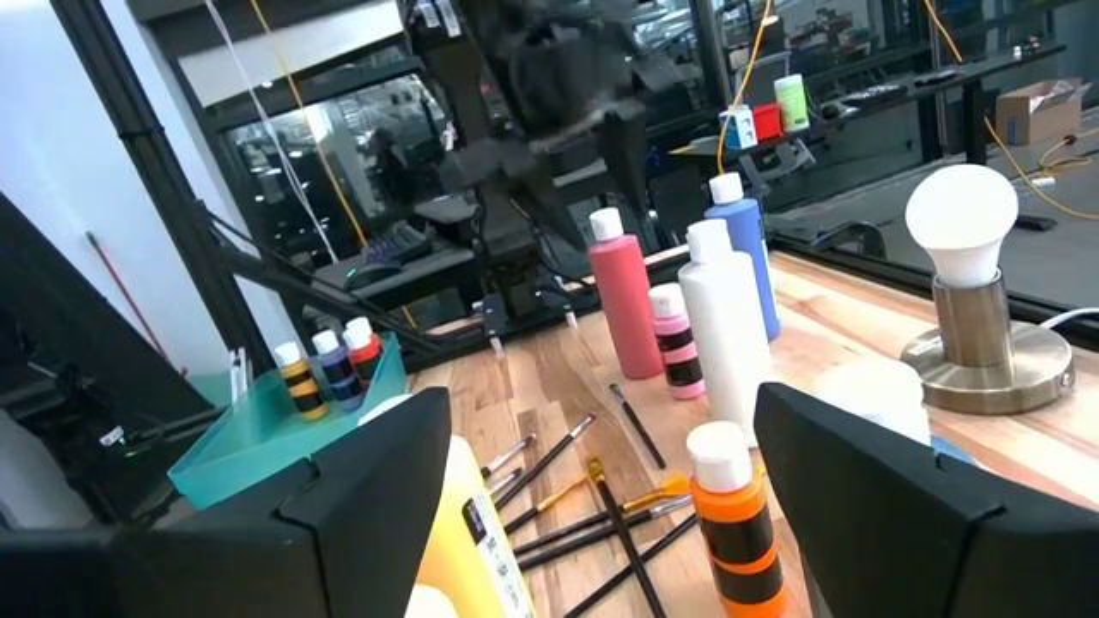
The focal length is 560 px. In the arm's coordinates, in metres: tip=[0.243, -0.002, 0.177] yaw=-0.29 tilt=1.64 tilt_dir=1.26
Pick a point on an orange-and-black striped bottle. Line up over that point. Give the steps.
Orange-and-black striped bottle: at (730, 517)
Going straight down, the gripper lands: below the picture
Offset right in the picture ≈ 0.028 m
Offset up in the picture ≈ 0.113 m
Picture right, in the arm's axes = (cos(yaw), sin(yaw)) = (cos(-0.29), sin(-0.29)) = (0.958, -0.286)
Picture up, in the arm's axes = (-sin(yaw), cos(yaw)) = (0.286, 0.958)
Move = offset right × picture right + offset up × picture up = 0.028 × (0.958, -0.286) + 0.113 × (0.286, 0.958) = (0.059, 0.100) m
New position = tip + move = (0.243, -0.002) + (0.059, 0.100) = (0.302, 0.098) m
Length of the move = √(0.059² + 0.100²) = 0.116 m
Lined up before moving (within 0.02 m)? 0.116 ≥ 0.02, so no
